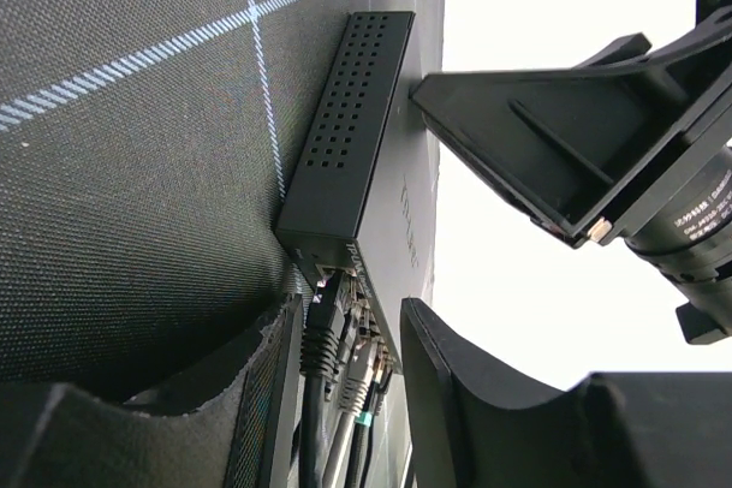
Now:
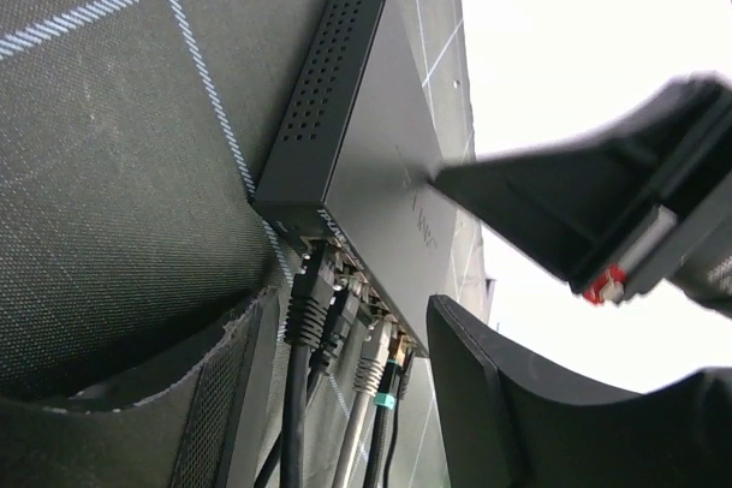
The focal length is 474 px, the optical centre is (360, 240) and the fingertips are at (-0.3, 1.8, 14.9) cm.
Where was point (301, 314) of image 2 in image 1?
[318, 345]
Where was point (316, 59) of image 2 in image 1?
[339, 81]
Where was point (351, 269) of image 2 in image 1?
[359, 297]
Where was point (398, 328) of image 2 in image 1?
[383, 348]
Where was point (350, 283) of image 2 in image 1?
[353, 308]
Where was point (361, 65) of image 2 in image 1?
[388, 96]
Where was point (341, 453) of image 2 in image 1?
[325, 476]
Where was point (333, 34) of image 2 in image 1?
[356, 56]
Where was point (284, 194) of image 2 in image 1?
[313, 224]
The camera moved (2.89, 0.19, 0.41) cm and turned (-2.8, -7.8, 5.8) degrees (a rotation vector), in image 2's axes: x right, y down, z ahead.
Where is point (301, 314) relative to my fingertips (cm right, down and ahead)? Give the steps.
Match in image 1: (318, 345)
Lens distortion: small
Corrected for the turn = (318, 345) rotated by (2.8, 7.8, -5.8) degrees = (392, 321)
Shift in x = 392 - 301 = 91 px
Pixels from centre = 392 - 360 = 32 px
Depth = (focal length * move right - pixels from centre * move ahead) / shift = (474 * 2.89 - 32 * 0.41) / 91 = (1369.86 - 13.12) / 91 = 1356.74 / 91 = 14.9 cm
Right of the camera = (x - centre x) * depth / focal length = (301 - 360) * 14.9 / 474 = -1.9 cm
Down from the camera = (y - centre y) * depth / focal length = (314 - 240) * 14.9 / 474 = 2.3 cm
Offset = (right, down, depth) - fingertips = (-1.9, 2.3, 14.9) - (-0.3, 1.8, 14.9) = (-1.6, 0.5, 0.0) cm
Would closing now pinch that exact spot? yes
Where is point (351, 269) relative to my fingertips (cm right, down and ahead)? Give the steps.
Match in image 1: (359, 297)
Lens distortion: small
Corrected for the turn = (359, 297) rotated by (2.8, 7.8, -5.8) degrees = (428, 271)
Shift in x = 428 - 351 = 77 px
Pixels from centre = 428 - 360 = 68 px
Depth = (focal length * move right - pixels from centre * move ahead) / shift = (474 * 2.89 - 68 * 0.41) / 77 = (1369.86 - 27.88) / 77 = 1341.98 / 77 = 17.4 cm
Right of the camera = (x - centre x) * depth / focal length = (351 - 360) * 17.4 / 474 = -0.3 cm
Down from the camera = (y - centre y) * depth / focal length = (269 - 240) * 17.4 / 474 = 1.1 cm
Offset = (right, down, depth) - fingertips = (-0.3, 1.1, 17.4) - (-0.3, 1.8, 14.9) = (0.0, -0.7, 2.5) cm
Would closing now pinch that exact spot? no
